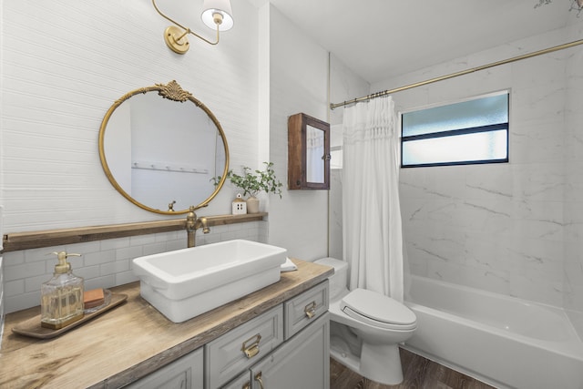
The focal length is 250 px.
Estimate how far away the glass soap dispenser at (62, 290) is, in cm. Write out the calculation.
Edges: (62, 251), (62, 328)
True size ≈ 22.4 cm
Apparent size = 328 - 251 = 77 px
Distance from the camera = focal length · true size / apparent size = 250 · 22.4 / 77 = 72.7 cm
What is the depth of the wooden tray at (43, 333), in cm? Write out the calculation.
Edges: (20, 335), (127, 295)
True size ≈ 32.2 cm
Apparent size = √((127 - 20)² + (335 - 295)²) = 114 px
Distance from the camera = focal length · true size / apparent size = 250 · 32.2 / 114 = 70.6 cm
